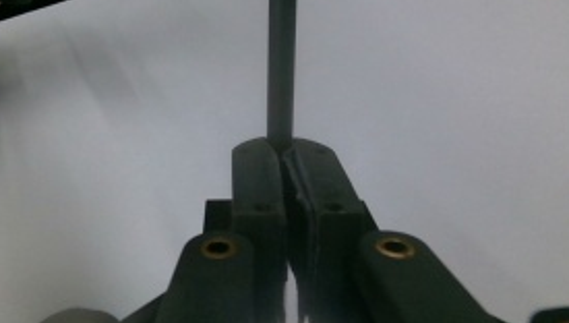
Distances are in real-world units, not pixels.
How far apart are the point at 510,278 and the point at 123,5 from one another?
0.404 metres

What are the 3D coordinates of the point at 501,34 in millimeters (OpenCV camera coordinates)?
(157, -93, 341)

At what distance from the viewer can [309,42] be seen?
1.177 feet

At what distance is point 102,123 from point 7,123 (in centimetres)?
8.4

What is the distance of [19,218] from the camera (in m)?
0.266

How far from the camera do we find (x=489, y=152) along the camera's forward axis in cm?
27.0

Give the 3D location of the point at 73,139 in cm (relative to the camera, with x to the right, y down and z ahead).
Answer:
(-15.3, -1.6, 31.1)

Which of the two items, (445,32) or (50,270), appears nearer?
(50,270)

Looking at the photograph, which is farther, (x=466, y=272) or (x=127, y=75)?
(x=127, y=75)

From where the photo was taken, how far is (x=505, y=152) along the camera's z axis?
26.9 centimetres

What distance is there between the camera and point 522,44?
332 mm

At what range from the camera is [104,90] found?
13.58 inches

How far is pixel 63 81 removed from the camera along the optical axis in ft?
1.177

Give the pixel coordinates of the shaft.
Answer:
[280, 25]

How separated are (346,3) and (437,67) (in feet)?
0.370

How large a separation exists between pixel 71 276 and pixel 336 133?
177mm

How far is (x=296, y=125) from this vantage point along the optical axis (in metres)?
0.300

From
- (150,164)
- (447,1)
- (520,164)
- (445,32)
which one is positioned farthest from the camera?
(447,1)
